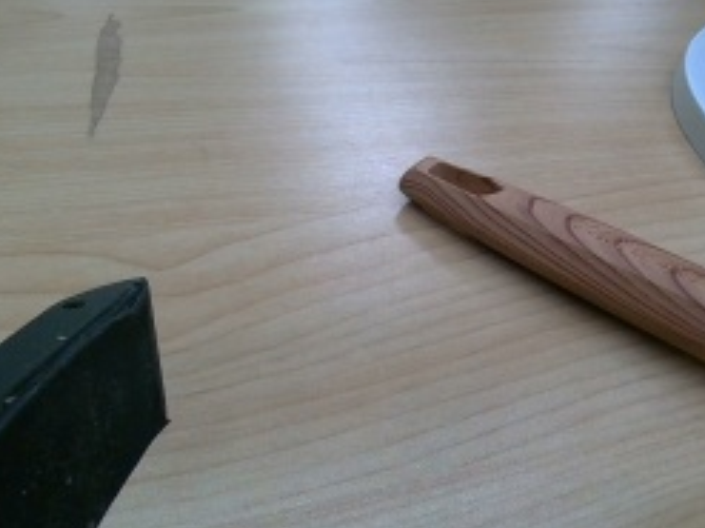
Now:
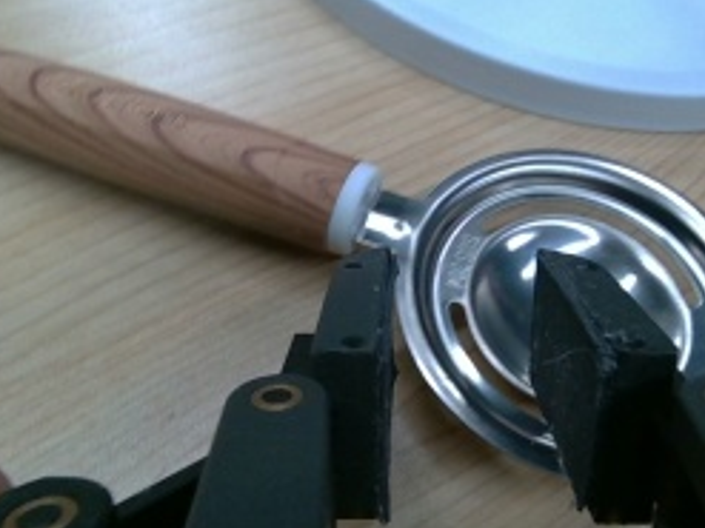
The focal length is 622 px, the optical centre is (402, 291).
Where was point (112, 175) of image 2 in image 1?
[619, 305]
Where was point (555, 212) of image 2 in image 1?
out of view
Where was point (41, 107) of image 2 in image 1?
[576, 244]
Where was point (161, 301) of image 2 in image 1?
[651, 416]
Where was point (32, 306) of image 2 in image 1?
[551, 396]
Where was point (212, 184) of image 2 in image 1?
out of view
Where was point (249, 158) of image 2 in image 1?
out of view
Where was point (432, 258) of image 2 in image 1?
moved
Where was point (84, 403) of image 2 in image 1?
[604, 487]
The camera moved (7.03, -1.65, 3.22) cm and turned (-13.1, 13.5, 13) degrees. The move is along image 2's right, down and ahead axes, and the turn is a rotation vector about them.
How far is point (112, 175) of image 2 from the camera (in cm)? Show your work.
Same point in image 1: (619, 305)
Lens distortion: small
Without the rotation = (619, 305) rotated by (13.1, -13.5, -13) degrees = (451, 132)
Parallax in x = 451 - 112 = 339 px
Pixels from centre = 451 - 402 = 49 px
Depth = (focal length × move right - pixels from centre × move ahead) / parallax = (622 × 7.03 - 49 × 3.22) / 339 = (4372.66 - 157.78) / 339 = 4214.88 / 339 = 12.4 cm
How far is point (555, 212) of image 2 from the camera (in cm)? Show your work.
Same point in image 1: out of view, so can't triangulate
Depth ≈ 12.5 cm
